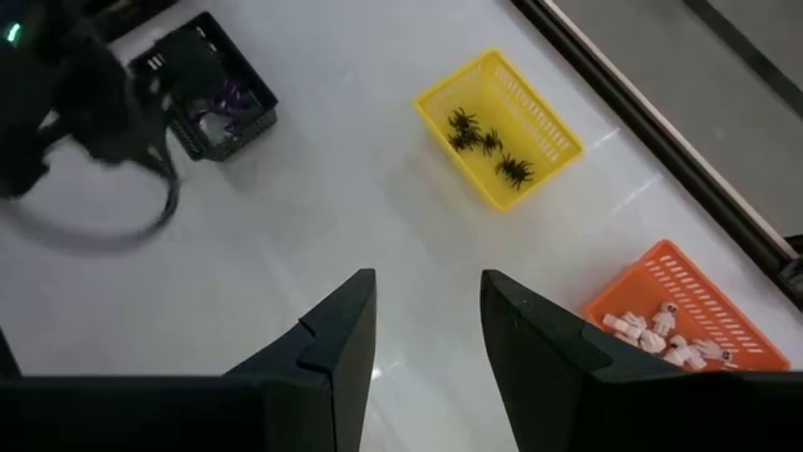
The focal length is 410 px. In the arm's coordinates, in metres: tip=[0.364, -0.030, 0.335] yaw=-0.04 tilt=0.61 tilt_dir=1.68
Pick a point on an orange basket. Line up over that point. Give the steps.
Orange basket: pixel (661, 280)
Going straight down, the gripper lands at: (442, 317)
Offset right in the picture ≈ 0.230 m
Offset up in the picture ≈ 0.037 m
Picture right, in the arm's axes = (cos(yaw), sin(yaw)) = (cos(-0.04), sin(-0.04)) = (0.999, -0.040)
Picture up, in the arm's axes = (-sin(yaw), cos(yaw)) = (0.040, 0.999)
Move = offset right * picture right + offset up * picture up = 0.230 * (0.999, -0.040) + 0.037 * (0.040, 0.999) = (0.231, 0.028) m
Target = tip + move = (0.364, -0.030) + (0.231, 0.028) = (0.595, -0.002) m
Length of the move = sqrt(0.231^2 + 0.028^2) = 0.233 m
Lined up before moving (within 0.02 m)? 0.233 >= 0.02, so no
